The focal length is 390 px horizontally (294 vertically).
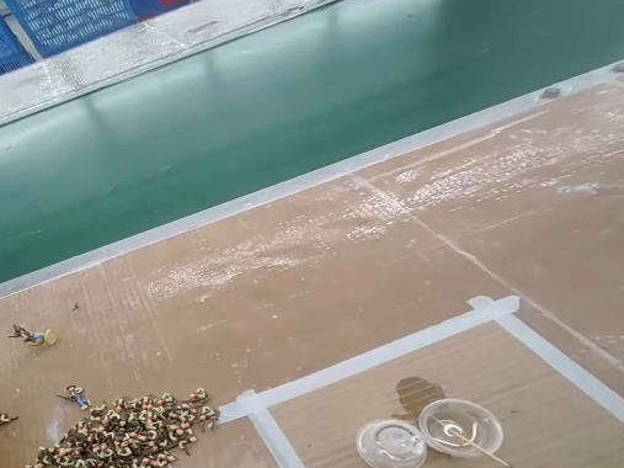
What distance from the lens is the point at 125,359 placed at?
28.4 cm

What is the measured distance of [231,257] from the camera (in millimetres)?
374

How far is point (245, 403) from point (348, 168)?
0.343m

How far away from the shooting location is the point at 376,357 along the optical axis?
11.12 inches

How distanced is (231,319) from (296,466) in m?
0.151

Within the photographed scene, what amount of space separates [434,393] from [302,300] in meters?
0.129

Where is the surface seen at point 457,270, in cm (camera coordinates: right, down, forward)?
(11.2, 4.1, 34.9)

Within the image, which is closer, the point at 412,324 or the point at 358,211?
the point at 412,324

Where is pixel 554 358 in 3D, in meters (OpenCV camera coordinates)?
(0.154, 0.108, 0.282)

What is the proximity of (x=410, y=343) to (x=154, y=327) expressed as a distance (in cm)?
20.6

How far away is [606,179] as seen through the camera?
0.429 metres

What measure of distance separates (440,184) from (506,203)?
6.1 centimetres

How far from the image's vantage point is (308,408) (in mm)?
246

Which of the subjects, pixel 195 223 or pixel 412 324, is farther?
pixel 195 223

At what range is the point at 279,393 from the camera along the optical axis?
0.258 meters

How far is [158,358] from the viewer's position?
0.284m

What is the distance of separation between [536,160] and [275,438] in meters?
0.403

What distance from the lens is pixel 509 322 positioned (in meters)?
0.305

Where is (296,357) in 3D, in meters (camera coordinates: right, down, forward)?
(-0.009, 0.121, 0.285)

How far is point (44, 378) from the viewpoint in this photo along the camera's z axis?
0.893ft
